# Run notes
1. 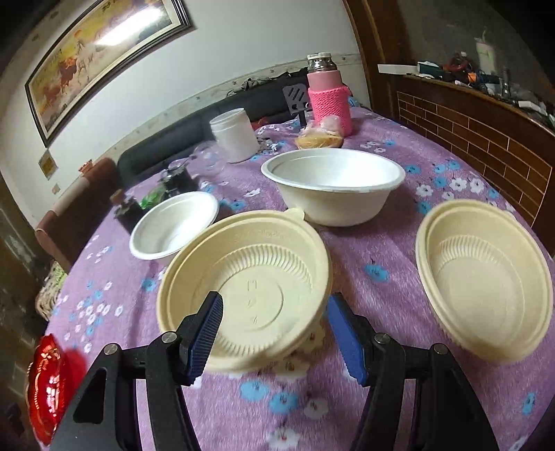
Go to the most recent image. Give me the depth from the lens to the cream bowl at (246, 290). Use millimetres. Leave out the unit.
198
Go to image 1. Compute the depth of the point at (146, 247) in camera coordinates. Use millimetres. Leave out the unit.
248
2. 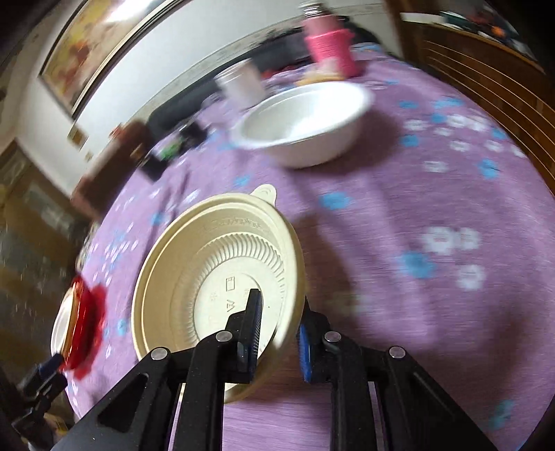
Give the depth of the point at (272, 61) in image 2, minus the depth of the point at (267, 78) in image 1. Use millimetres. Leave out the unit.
-237
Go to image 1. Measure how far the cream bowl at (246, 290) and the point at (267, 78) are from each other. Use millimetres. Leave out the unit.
1607
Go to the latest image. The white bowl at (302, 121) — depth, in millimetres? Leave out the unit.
250
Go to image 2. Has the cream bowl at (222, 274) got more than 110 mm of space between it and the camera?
Yes
